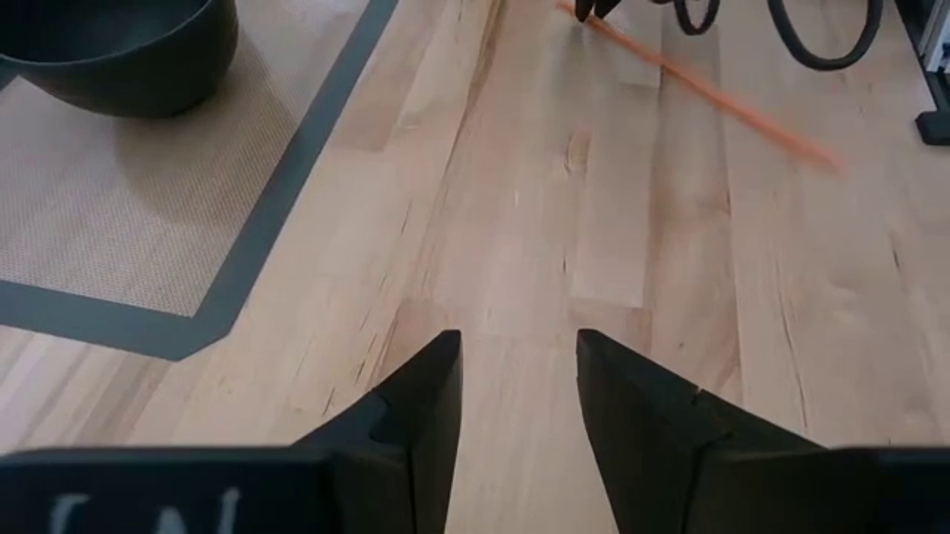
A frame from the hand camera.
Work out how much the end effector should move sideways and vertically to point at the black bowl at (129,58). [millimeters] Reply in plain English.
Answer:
The horizontal and vertical correction to target the black bowl is 214 mm to the left and 78 mm up.
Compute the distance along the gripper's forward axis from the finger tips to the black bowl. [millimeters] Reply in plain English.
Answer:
The along-axis distance from the fingertips to the black bowl works out to 204 mm.
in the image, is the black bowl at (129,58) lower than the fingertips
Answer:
No.
